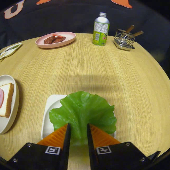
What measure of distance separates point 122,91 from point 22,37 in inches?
35.43

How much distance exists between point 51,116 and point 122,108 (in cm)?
15.6

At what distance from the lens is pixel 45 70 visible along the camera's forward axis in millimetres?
239

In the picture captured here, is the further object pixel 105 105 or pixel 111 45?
pixel 111 45

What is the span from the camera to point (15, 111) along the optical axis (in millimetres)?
131

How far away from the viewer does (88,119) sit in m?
0.142

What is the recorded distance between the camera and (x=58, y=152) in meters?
0.053

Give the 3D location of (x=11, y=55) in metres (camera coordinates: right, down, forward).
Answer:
(-0.397, -0.203, 0.311)

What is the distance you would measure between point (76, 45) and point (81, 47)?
0.037 metres

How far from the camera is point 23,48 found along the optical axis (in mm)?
344

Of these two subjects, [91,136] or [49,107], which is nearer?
[91,136]

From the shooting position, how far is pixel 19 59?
282mm

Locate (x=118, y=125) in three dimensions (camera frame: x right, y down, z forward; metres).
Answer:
(0.074, 0.097, 0.154)

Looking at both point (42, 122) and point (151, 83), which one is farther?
point (151, 83)

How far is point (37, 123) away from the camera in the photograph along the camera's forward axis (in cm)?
14.4

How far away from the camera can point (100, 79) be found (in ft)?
0.757

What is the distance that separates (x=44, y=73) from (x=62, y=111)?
0.489 feet
